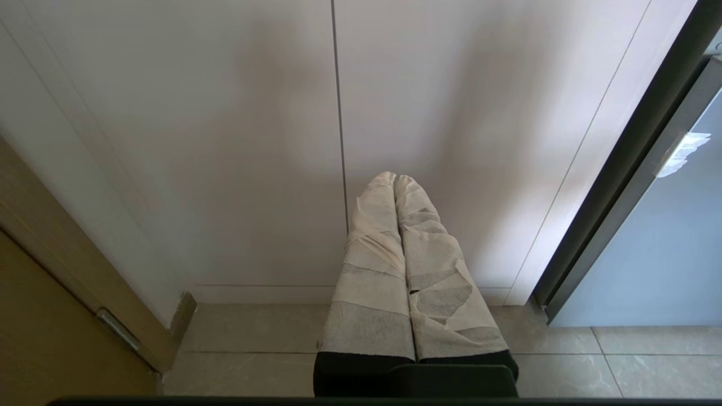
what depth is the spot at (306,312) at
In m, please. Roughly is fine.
1.10 metres
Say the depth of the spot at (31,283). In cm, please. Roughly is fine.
58 centimetres
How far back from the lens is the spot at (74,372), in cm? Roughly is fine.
66 centimetres
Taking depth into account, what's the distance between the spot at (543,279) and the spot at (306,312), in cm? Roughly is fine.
69 centimetres
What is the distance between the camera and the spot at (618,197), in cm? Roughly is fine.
76 centimetres
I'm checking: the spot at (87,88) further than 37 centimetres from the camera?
Yes
